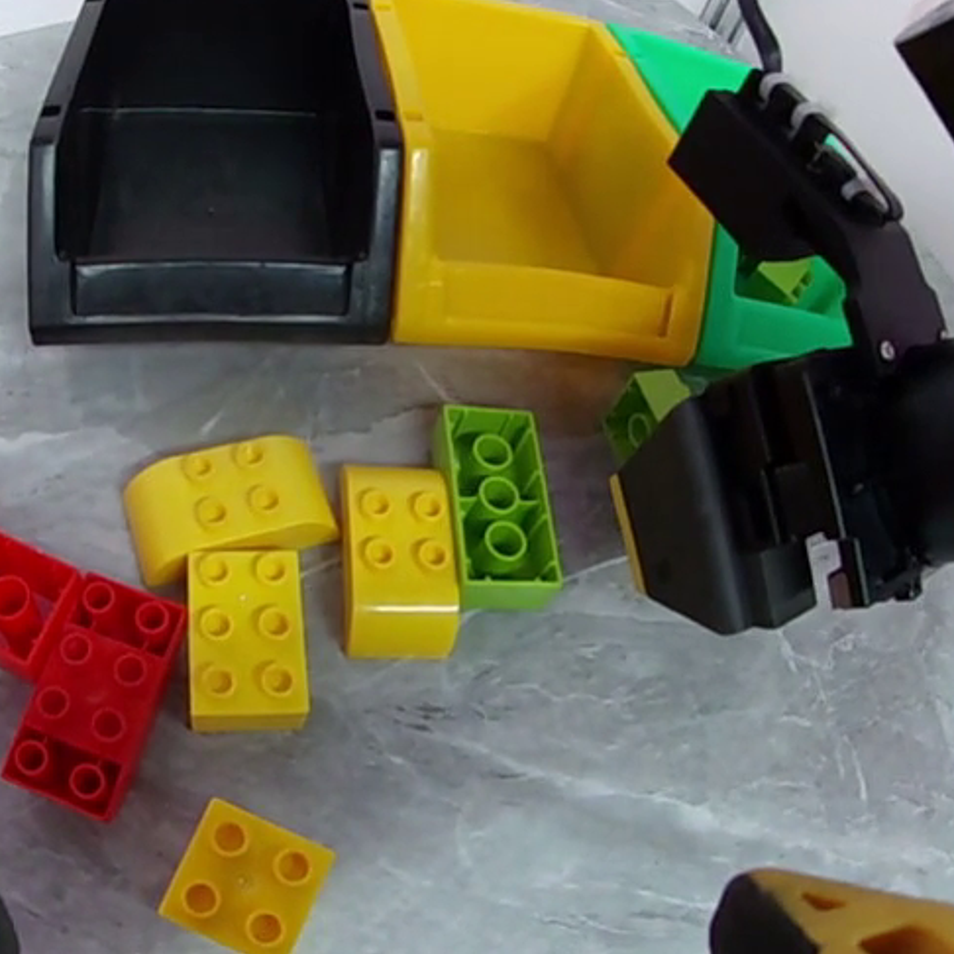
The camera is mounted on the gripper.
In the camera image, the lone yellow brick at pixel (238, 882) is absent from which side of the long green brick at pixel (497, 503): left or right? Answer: Right
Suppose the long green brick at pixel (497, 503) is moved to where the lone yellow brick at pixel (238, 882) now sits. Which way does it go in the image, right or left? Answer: Left
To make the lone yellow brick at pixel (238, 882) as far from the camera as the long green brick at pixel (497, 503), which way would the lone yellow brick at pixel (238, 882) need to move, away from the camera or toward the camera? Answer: Away from the camera
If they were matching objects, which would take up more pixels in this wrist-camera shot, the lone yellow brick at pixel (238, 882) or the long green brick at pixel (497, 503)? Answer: The lone yellow brick
